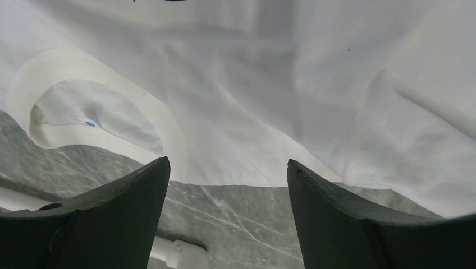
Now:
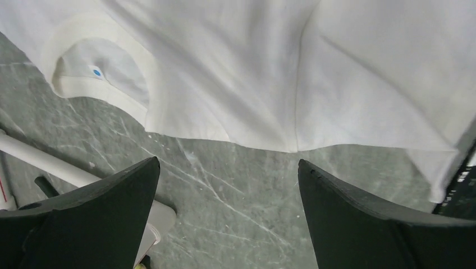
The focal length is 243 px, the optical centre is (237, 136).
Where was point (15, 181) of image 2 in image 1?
hidden
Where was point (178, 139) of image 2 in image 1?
[203, 187]
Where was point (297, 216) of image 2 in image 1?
hidden
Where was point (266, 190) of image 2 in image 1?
hidden
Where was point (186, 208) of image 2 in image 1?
[217, 246]
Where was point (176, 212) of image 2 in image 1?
[206, 249]
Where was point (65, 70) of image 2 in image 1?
[45, 118]
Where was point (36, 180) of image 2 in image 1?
hidden
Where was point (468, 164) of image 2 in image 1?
out of view
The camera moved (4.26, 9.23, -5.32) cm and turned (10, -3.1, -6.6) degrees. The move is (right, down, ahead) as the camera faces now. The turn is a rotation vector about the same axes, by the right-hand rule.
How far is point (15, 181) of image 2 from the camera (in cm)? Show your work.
In image 1: hidden, so can't triangulate
Estimated depth ≈ 46.8 cm
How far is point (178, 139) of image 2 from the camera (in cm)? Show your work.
In image 1: (203, 187)
Lens distortion: small
With the camera's turn undone = (203, 187) rotated by (-10, 3.1, 6.6) degrees = (206, 229)
Parallax in y = 229 − 139 = 90 px
Pixels from centre = 229 − 136 = 93 px
Depth = (focal length × move down − pixels from centre × move ahead) / parallax = (243 × 9.23 − 93 × (-5.32)) / 90 = (2242.89 − (-494.76)) / 90 = 2737.65 / 90 = 30.4 cm
